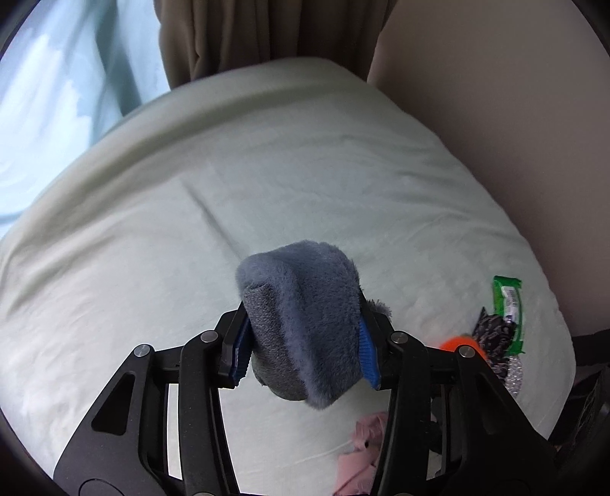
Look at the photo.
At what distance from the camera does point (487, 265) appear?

253 mm

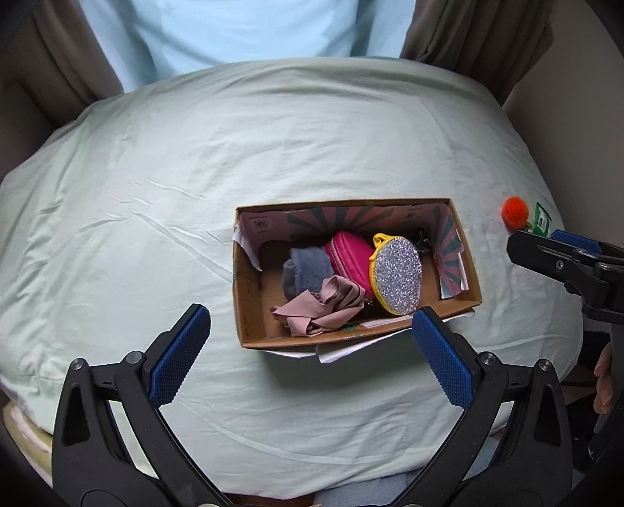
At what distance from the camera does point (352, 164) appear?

444 mm

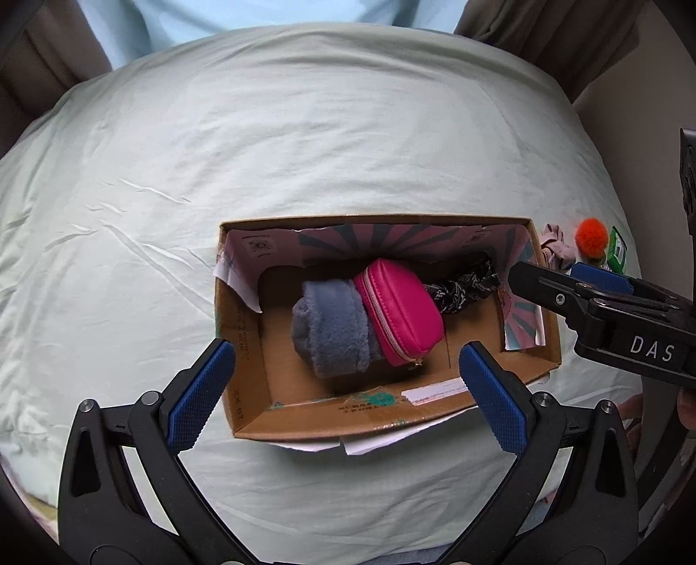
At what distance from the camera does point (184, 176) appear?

306 mm

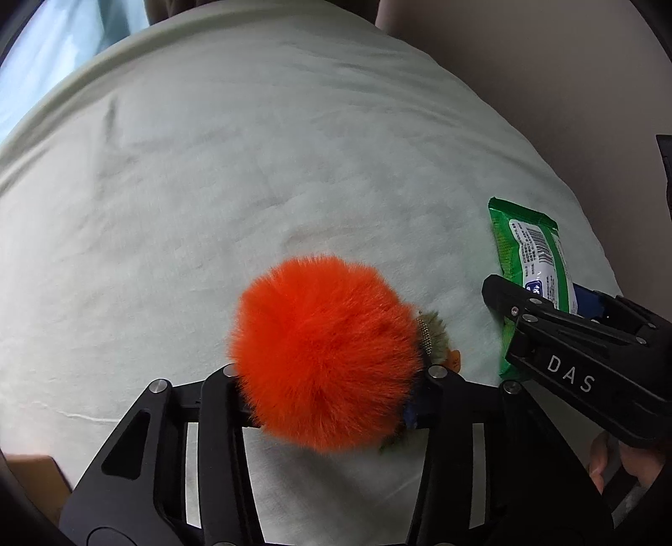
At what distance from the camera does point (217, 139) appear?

145 mm

